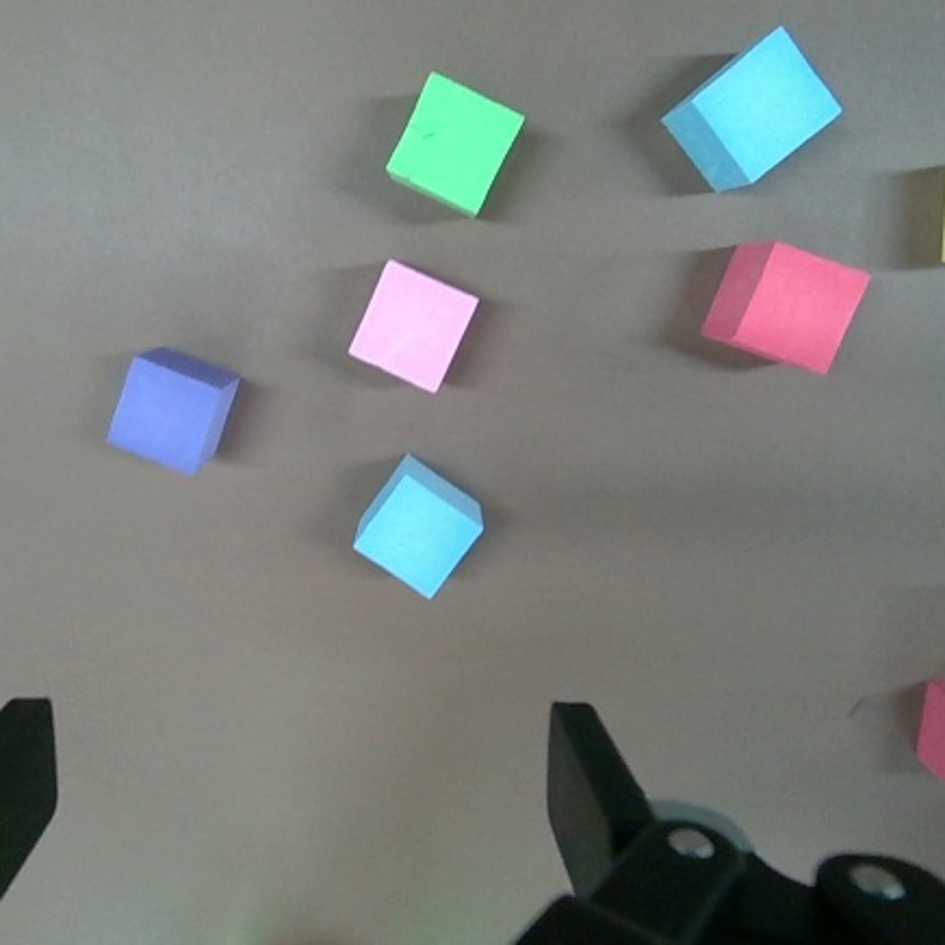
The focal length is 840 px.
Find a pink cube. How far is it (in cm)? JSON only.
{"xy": [787, 300], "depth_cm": 48.8}
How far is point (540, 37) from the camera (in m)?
0.525
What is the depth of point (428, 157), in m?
0.486
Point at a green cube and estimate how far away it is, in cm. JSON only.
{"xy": [460, 133], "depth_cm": 48.2}
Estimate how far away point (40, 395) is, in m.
0.595
